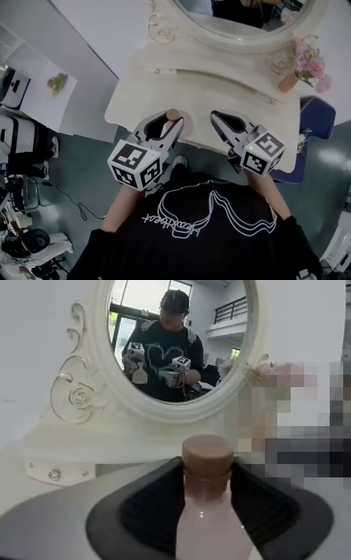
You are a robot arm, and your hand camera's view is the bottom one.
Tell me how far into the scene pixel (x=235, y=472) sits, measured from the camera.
10.1 cm

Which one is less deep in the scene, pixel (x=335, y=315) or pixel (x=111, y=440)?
pixel (x=111, y=440)

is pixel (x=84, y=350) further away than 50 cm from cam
nope

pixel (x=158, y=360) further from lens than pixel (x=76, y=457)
yep

